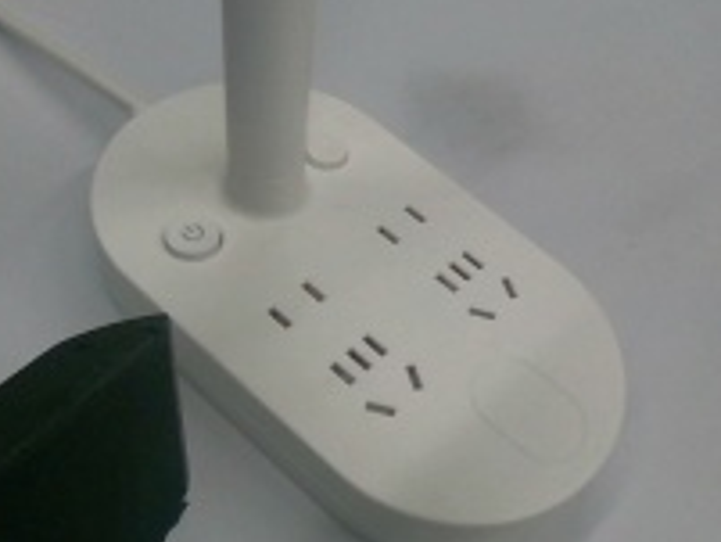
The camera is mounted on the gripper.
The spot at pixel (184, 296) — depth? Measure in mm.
222 millimeters
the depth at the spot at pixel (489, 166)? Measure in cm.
30.7 centimeters
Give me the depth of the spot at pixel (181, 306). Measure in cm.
22.0 centimeters
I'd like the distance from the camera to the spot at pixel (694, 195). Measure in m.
0.312 meters
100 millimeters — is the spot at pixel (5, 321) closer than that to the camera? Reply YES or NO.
NO
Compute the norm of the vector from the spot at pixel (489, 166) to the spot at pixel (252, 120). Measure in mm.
124 millimeters
